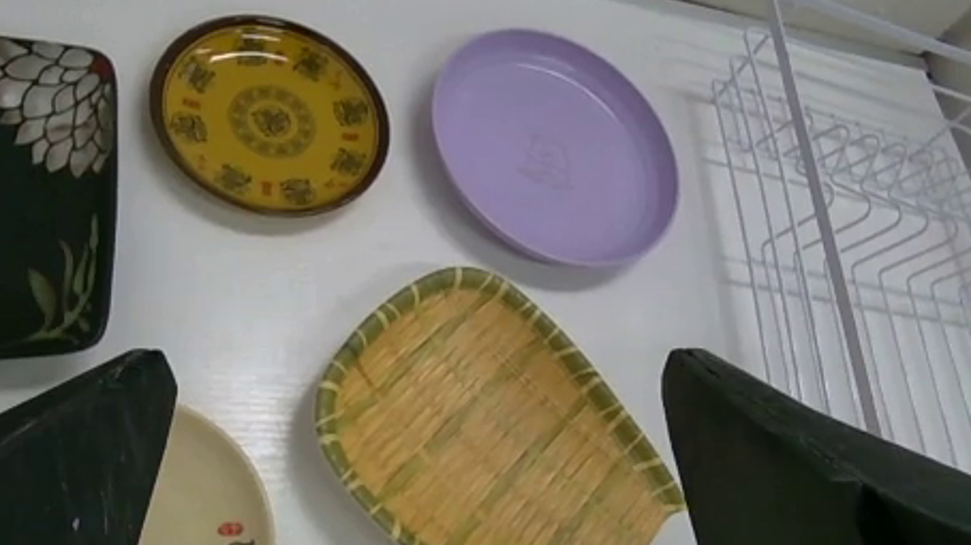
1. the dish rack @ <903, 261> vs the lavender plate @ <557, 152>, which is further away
The dish rack.
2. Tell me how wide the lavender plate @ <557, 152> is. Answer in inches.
Around 7.7 in.
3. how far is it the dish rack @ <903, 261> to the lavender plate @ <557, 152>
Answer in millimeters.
Around 343 mm.
